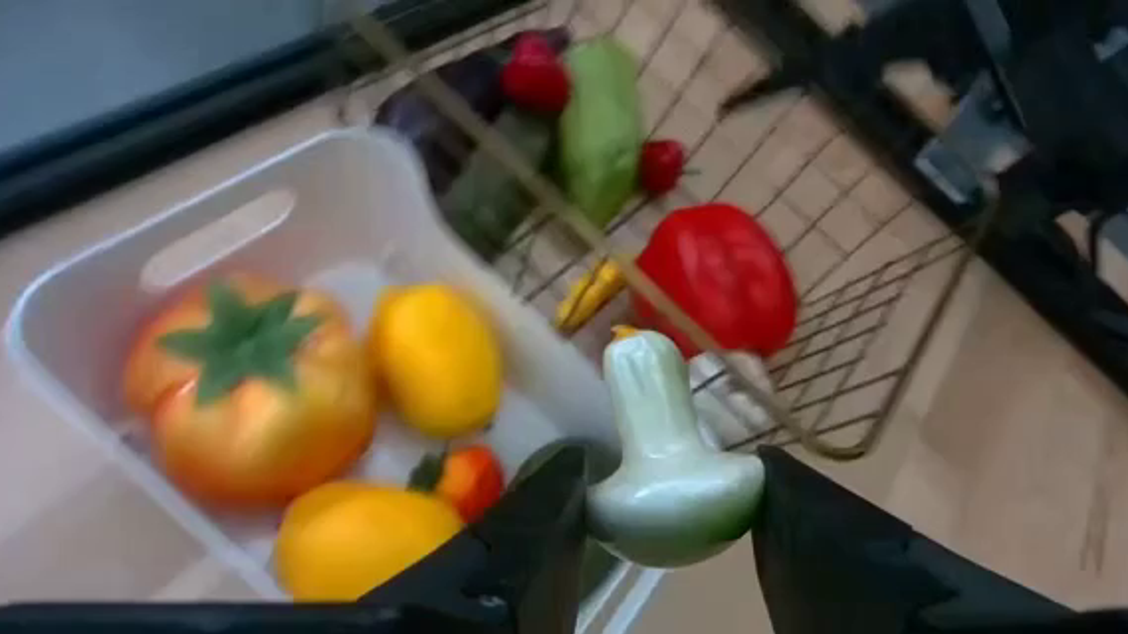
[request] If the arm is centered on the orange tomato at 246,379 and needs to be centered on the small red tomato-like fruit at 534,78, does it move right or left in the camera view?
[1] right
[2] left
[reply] 1
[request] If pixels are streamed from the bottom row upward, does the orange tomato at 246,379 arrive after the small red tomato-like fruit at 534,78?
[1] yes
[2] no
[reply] 2
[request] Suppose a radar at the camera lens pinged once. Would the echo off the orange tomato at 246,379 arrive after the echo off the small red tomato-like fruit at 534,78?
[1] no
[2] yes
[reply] 1
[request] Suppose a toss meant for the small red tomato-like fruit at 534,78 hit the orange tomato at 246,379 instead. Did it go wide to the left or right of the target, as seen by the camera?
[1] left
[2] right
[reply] 1
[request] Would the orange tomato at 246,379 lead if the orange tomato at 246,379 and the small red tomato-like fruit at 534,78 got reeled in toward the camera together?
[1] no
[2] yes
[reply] 2
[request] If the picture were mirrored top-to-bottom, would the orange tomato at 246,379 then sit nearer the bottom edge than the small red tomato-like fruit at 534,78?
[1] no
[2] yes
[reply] 1
